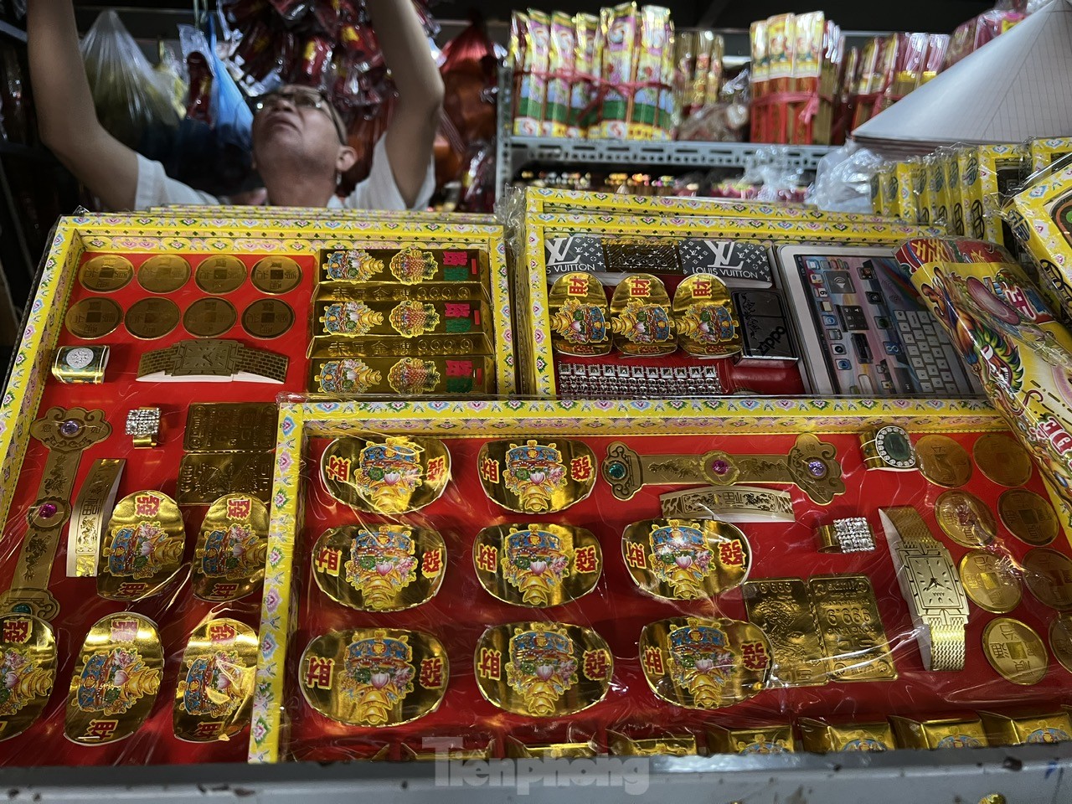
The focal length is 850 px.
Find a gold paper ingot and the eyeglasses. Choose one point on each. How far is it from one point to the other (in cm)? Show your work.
Gold paper ingot: pixel (374, 676), depth ≈ 52.0 cm
Eyeglasses: pixel (301, 103), depth ≈ 117.2 cm
Gap in the image plane ≈ 62.3 cm
Depth gap = 117.2 − 52.0 = 65.2 cm
Distance = √(gap in the image plane² + depth gap²) = √(62.3² + 65.2²) = 90.2 cm
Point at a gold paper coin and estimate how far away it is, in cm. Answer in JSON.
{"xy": [1015, 651], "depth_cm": 57.5}
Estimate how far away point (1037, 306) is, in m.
0.621
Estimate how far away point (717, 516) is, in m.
0.600
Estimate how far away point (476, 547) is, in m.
0.574
